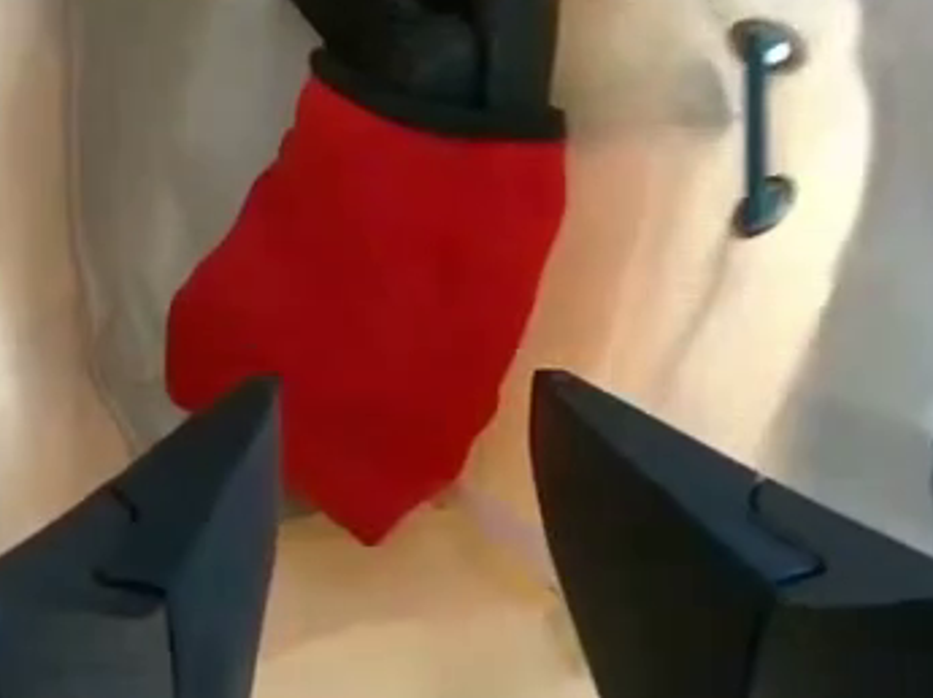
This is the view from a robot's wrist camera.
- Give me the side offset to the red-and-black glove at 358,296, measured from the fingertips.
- 0.007 metres to the left, more or less.
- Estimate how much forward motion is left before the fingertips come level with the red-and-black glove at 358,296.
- I'd say 0.052 metres.
